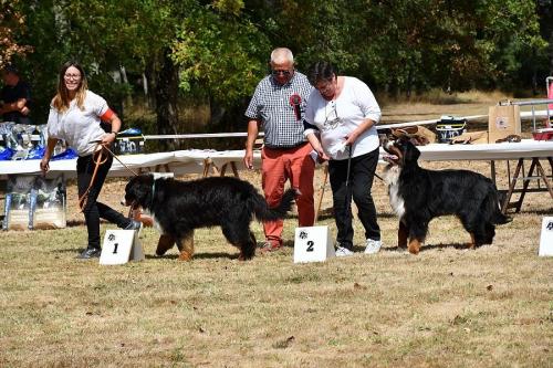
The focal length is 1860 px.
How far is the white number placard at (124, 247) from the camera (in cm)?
1586.2
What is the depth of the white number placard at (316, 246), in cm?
1511.2
